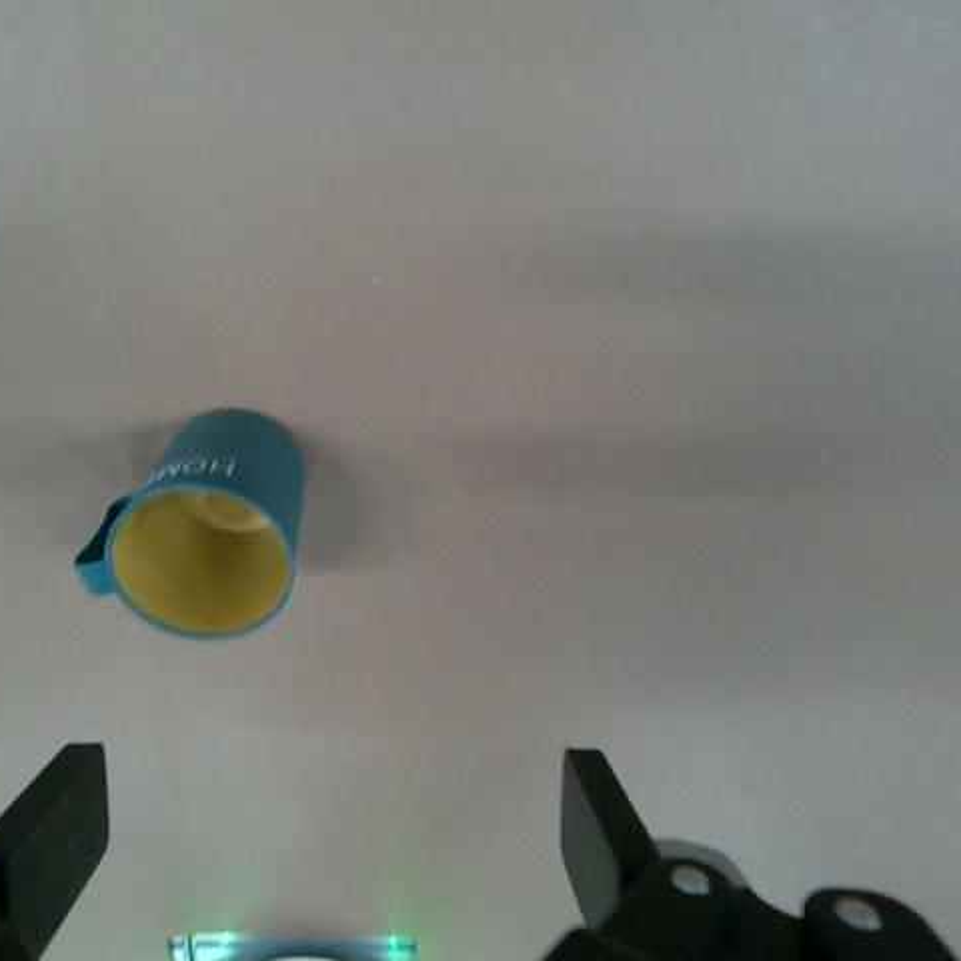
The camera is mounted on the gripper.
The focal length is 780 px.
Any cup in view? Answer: Yes.
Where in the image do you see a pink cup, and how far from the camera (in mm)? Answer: The camera can't see the pink cup from here.
